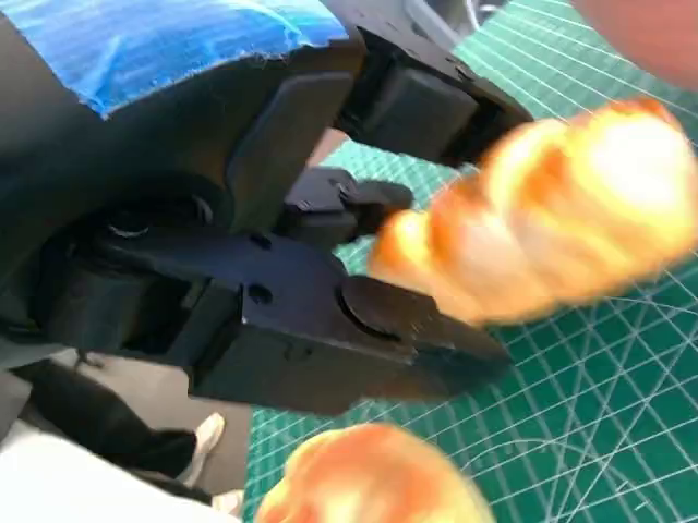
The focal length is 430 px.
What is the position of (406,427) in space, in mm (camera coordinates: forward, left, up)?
(169, -23, -65)

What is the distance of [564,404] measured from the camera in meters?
0.13

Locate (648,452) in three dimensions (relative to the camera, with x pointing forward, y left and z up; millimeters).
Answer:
(113, -81, -51)

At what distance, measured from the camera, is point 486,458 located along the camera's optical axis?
0.14 meters

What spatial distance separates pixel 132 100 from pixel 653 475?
0.14m

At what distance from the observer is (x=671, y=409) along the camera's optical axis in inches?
4.54

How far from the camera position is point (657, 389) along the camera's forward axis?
0.12 metres

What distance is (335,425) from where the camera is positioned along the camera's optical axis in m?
0.20

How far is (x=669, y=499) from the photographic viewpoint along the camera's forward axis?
106mm

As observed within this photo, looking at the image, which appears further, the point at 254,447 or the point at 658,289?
the point at 254,447

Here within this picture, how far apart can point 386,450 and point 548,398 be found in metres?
0.06

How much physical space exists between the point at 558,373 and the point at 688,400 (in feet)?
0.11

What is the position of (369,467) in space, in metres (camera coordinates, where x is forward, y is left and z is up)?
(0.118, -0.006, -0.056)

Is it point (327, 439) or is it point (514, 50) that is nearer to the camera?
point (327, 439)

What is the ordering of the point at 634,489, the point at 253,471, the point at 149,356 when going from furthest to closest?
the point at 253,471
the point at 634,489
the point at 149,356

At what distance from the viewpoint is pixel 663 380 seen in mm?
120

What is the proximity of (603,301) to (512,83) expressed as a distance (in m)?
0.17

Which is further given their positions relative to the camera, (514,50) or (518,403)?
(514,50)

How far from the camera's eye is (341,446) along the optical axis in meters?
0.13

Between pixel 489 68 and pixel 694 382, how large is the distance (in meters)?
0.24

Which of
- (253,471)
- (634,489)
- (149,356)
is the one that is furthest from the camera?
(253,471)

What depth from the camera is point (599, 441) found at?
0.12 metres
